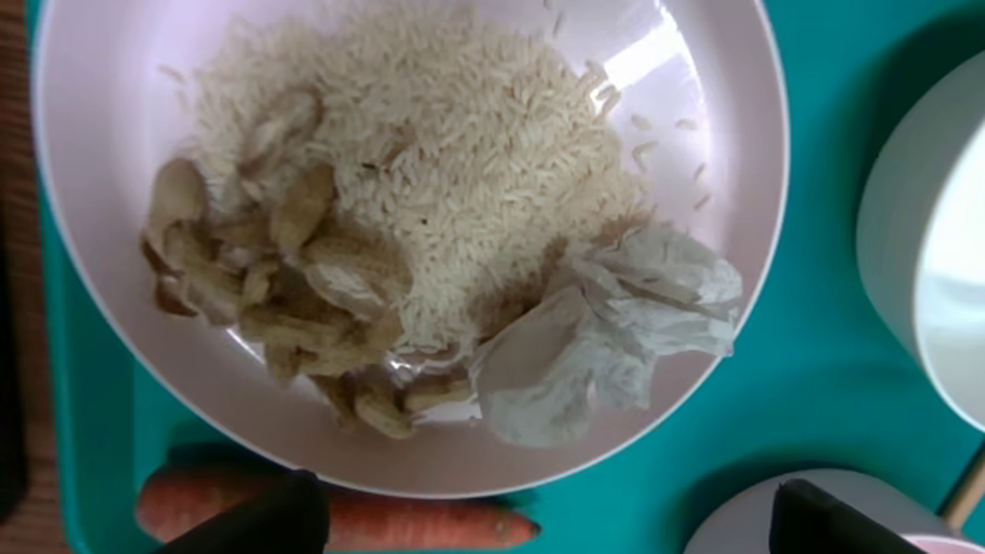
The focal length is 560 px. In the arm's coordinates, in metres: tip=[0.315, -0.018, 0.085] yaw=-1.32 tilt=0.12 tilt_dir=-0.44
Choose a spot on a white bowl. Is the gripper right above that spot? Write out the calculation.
White bowl: at (978, 218)
Spot straight below the gripper: (534, 389)
Error right in the image ≈ 0.144 m
Error up in the image ≈ 0.029 m
Image right, in the arm's axes = (cos(yaw), sin(yaw)) = (cos(-1.32), sin(-1.32)) = (0.248, -0.969)
Image up, in the arm's axes = (-sin(yaw), cos(yaw)) = (0.969, 0.248)
Move = error right × image right + error up × image up = 0.144 × (0.248, -0.969) + 0.029 × (0.969, 0.248) = (0.064, -0.132) m
Target = tip + move = (0.315, -0.018) + (0.064, -0.132) = (0.379, -0.150) m
Length of the move = √(0.064² + (-0.132)²) = 0.147 m
Lined up (within 0.02 m)? 0.147 ≥ 0.02, so no
